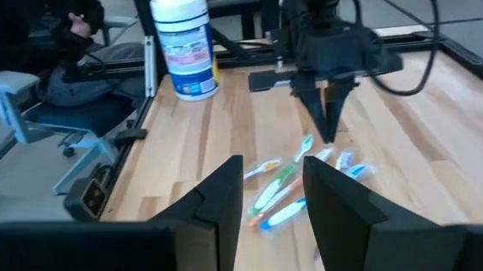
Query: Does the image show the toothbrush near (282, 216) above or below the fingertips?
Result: below
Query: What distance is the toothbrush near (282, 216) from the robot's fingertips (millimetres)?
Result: ~287 mm
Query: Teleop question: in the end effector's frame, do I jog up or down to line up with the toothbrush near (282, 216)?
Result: down
